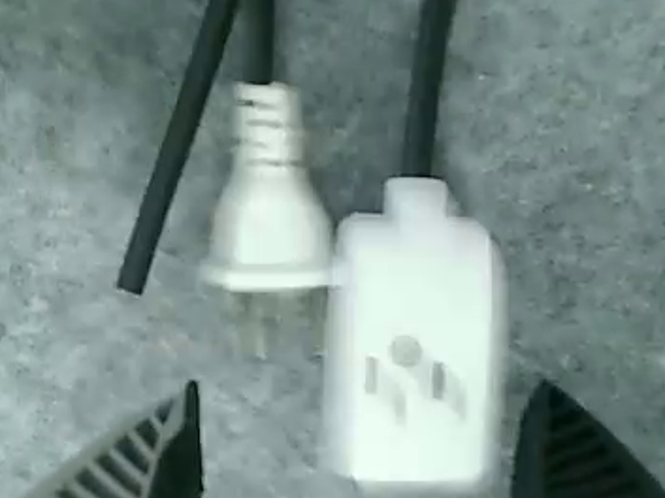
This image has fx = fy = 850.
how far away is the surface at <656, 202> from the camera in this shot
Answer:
About 6.7 inches from the camera.
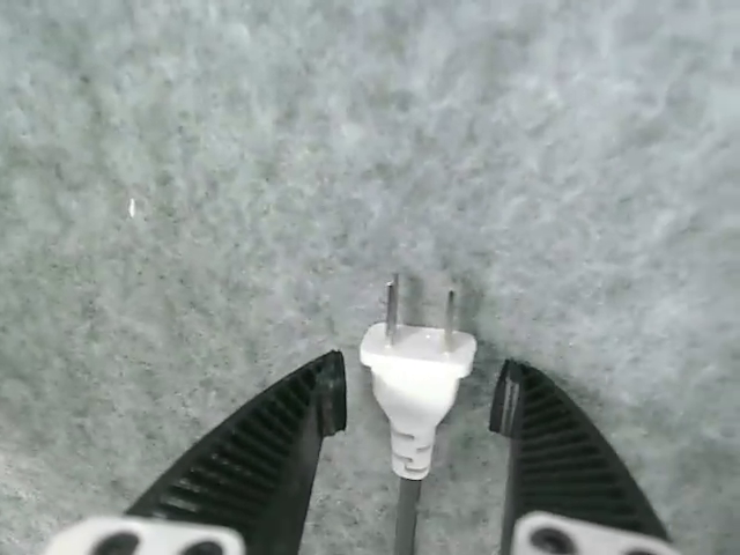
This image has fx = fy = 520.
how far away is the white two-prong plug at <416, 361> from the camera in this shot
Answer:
About 4.5 inches from the camera.
